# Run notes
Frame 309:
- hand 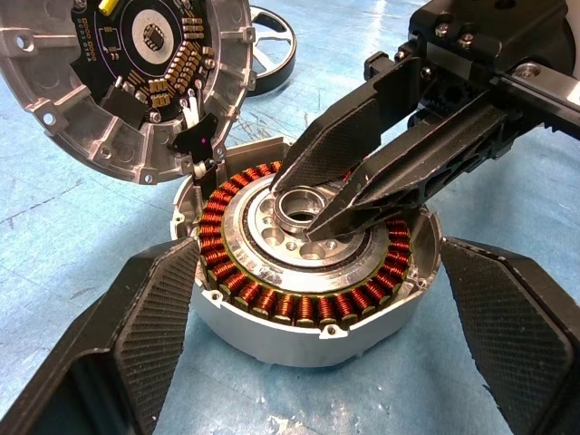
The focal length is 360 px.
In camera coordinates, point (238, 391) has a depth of eleven centimetres.
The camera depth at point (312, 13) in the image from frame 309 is thirty-six centimetres.
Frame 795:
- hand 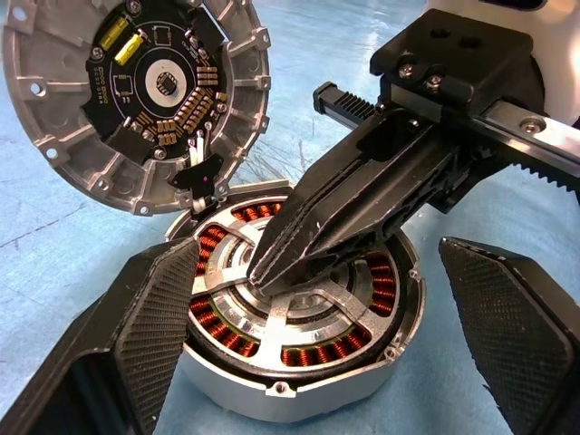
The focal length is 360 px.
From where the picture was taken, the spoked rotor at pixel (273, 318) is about eleven centimetres away.
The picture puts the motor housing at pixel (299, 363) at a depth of ten centimetres.
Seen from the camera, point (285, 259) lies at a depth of eleven centimetres.
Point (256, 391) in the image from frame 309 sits eleven centimetres from the camera.
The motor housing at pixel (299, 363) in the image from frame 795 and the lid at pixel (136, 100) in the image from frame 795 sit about ten centimetres from each other.
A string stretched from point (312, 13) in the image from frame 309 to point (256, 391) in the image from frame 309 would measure thirty-seven centimetres.
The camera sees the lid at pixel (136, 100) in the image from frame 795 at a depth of eleven centimetres.
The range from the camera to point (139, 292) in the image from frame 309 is seven centimetres.
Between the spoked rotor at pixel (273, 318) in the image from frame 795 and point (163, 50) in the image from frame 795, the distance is nine centimetres.
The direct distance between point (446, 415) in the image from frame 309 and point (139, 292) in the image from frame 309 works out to ten centimetres.
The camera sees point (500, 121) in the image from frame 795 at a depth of ten centimetres.
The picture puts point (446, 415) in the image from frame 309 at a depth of eleven centimetres.
